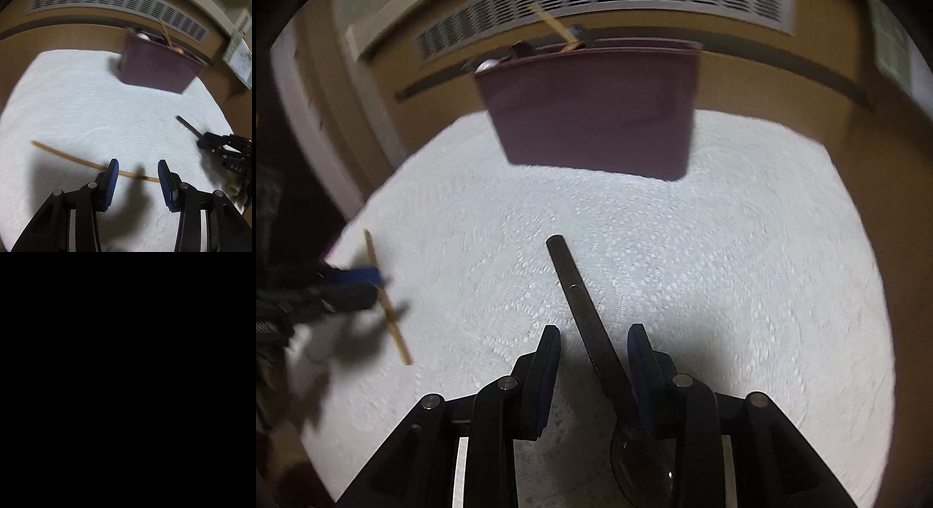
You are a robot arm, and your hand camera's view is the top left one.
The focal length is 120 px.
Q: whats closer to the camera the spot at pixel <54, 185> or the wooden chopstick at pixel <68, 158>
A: The spot at pixel <54, 185>.
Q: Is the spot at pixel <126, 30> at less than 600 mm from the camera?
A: Yes.
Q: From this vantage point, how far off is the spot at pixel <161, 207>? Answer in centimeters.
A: 12.3 cm.
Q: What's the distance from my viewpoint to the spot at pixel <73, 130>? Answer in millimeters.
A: 151 mm.
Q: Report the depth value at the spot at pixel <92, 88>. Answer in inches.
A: 8.1 in.
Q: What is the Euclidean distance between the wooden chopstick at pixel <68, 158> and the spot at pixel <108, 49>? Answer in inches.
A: 12.9 in.
